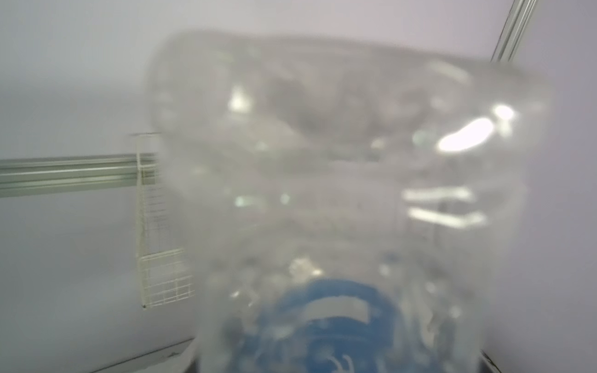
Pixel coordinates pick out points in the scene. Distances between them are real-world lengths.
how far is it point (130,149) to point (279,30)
10.1 inches
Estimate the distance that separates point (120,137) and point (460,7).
23.7 inches
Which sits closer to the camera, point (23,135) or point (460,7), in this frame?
Point (23,135)
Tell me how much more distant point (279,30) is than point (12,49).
3.1 inches
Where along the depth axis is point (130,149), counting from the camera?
17.9 inches
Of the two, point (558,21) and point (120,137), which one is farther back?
Point (558,21)
